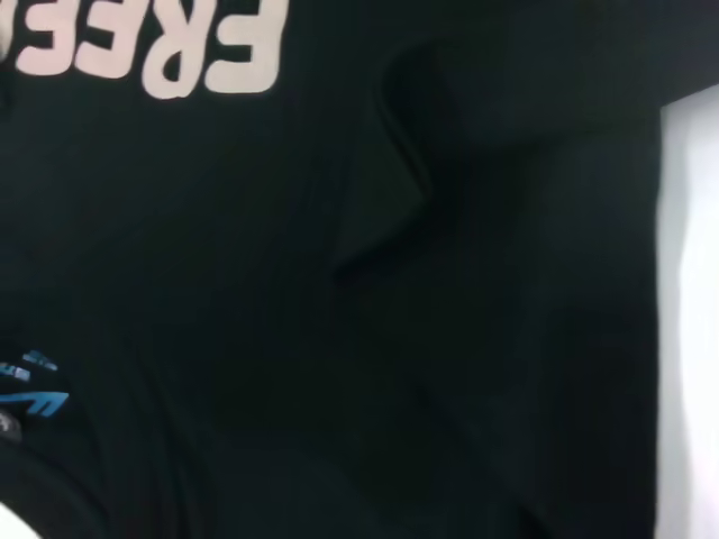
What is the distance between the camera and the surface at (329, 347)? Answer: About 0.245 m.
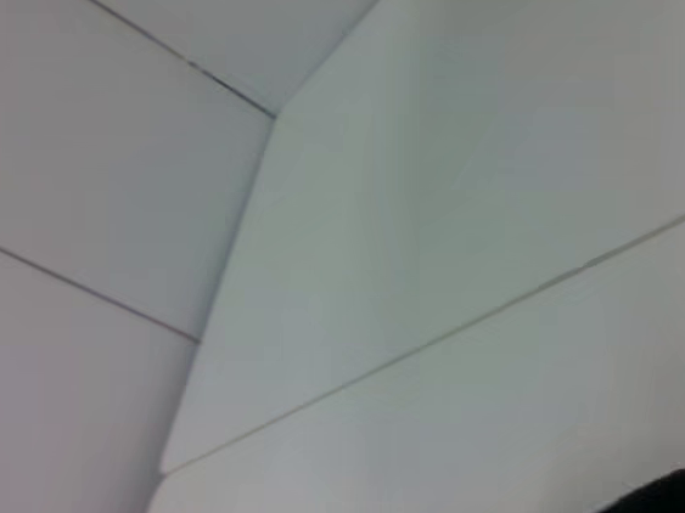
What is the distance between the camera and the surface at (466, 364)? Answer: About 0.436 m.
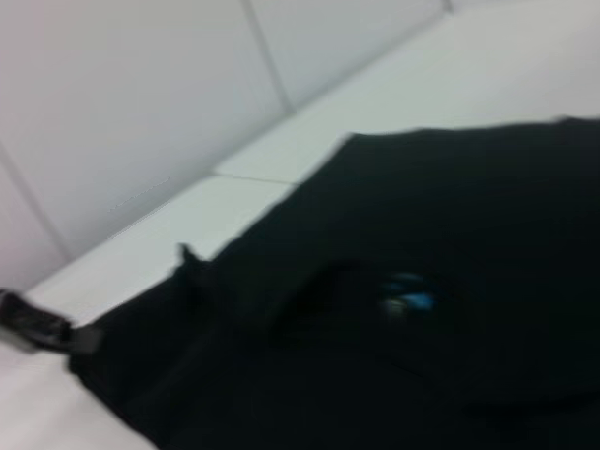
What is the distance between the camera and the surface at (366, 402)? Answer: About 0.353 m.
